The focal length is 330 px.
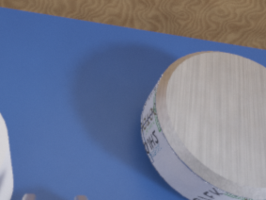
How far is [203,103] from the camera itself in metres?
0.177

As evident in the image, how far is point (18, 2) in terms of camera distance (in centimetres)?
55.8

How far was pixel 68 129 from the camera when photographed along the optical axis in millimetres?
186

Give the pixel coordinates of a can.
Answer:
[227,132]

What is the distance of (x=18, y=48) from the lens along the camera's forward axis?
20.4 cm
